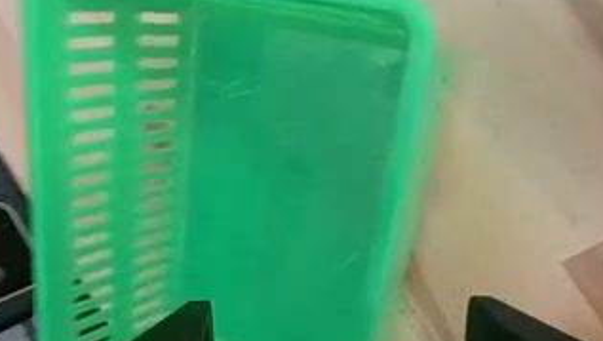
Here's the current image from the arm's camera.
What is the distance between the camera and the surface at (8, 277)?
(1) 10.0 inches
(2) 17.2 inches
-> (1)
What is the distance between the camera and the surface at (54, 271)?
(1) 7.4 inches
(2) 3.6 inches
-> (1)
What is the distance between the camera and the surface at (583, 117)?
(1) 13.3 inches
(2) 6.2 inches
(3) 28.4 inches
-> (2)
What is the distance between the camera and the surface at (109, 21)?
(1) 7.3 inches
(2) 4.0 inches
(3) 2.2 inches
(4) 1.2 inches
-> (1)
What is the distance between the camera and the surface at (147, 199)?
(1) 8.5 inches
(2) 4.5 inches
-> (1)
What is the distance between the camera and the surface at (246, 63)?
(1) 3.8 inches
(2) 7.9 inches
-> (2)
